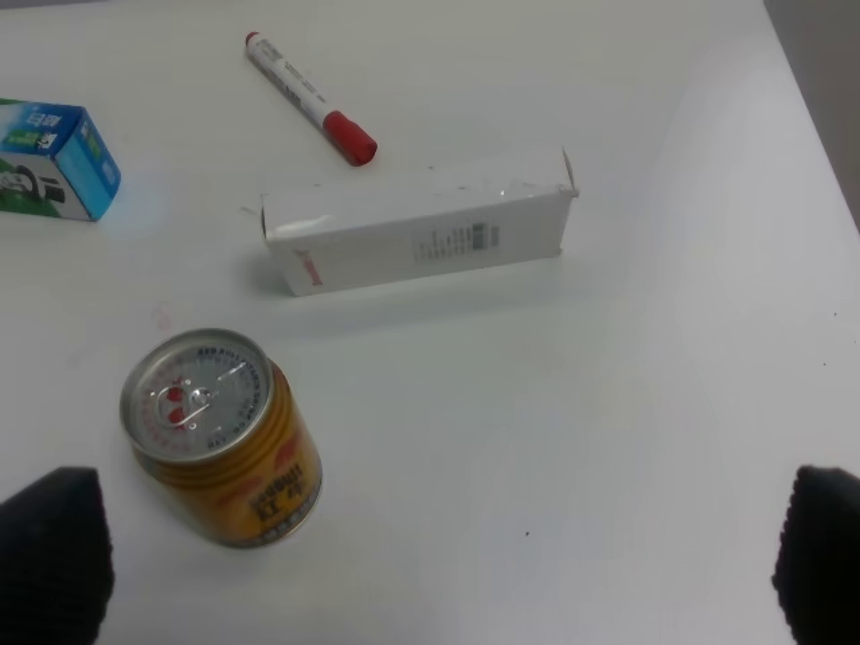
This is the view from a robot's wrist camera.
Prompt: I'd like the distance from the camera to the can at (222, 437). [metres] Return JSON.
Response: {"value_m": 0.31}

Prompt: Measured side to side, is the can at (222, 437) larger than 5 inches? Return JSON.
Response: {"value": false}

